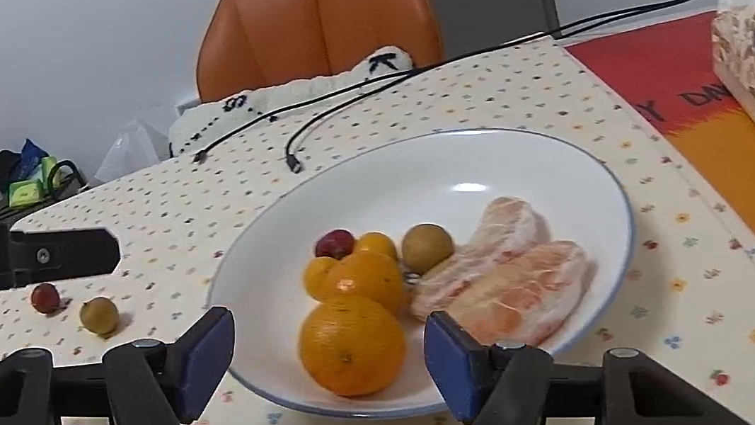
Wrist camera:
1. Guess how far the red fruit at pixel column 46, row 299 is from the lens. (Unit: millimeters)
~379 millimeters
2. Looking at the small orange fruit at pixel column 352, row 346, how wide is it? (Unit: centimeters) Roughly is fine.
~4 centimeters
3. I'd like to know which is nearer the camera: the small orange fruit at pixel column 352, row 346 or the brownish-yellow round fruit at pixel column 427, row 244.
the small orange fruit
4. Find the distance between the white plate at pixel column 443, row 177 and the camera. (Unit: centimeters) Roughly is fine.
~32 centimeters
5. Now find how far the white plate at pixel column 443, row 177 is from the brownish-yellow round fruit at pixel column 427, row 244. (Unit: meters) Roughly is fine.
~0.07 meters
